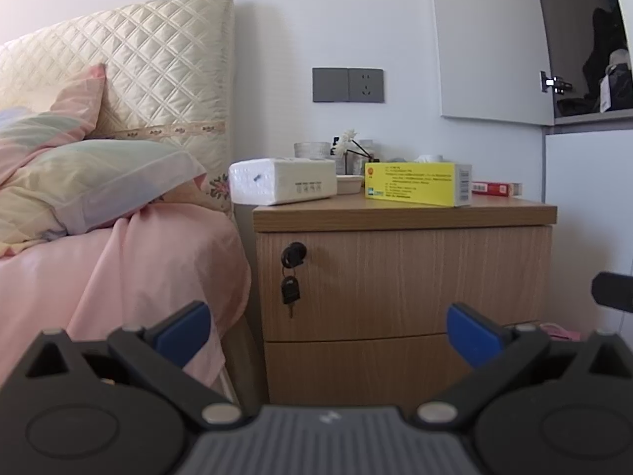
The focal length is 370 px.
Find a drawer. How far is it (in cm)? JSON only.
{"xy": [369, 285], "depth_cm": 44.1}
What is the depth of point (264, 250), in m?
0.426
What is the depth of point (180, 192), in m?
0.649
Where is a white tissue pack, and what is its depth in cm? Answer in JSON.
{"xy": [260, 182], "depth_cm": 46.1}
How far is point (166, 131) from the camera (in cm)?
67.8
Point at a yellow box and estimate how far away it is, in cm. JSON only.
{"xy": [441, 184], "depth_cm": 43.0}
